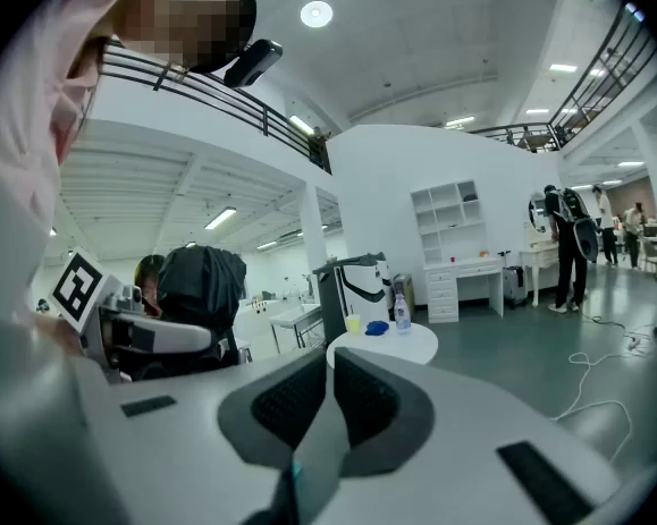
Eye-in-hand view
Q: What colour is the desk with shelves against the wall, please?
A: White
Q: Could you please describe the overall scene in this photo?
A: A gripper is held up in a large, bright indoor space with white walls and an upper level with railings. A small table with a few items on it stands ahead, with a white desk and shelf unit against the wall behind. Several people are standing on the right, and part of a person in a pale pink top is close to the camera on the left.
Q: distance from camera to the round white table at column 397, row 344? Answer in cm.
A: ~67 cm.
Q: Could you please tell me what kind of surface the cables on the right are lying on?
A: A smooth, grey-green floor
